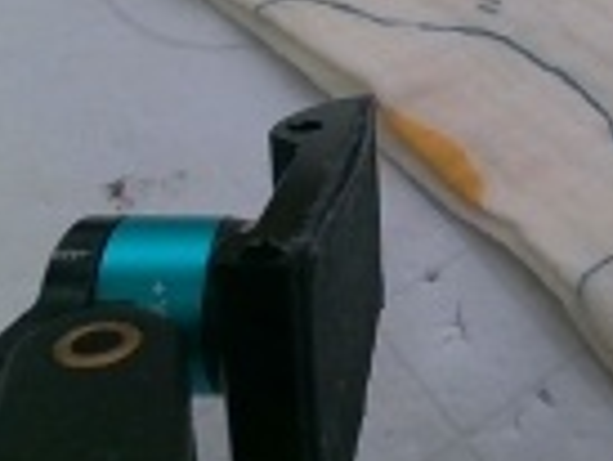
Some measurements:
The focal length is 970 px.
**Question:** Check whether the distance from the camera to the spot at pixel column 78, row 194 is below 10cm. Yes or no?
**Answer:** No.

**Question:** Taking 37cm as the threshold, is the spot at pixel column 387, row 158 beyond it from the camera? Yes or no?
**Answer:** No.

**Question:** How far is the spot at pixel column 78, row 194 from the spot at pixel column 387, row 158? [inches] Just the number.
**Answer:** 2.0

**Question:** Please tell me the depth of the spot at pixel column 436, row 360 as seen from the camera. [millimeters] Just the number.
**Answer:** 143

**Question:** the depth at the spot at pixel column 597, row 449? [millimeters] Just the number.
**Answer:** 133

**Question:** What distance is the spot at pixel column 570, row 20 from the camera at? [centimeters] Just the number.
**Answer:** 18.3

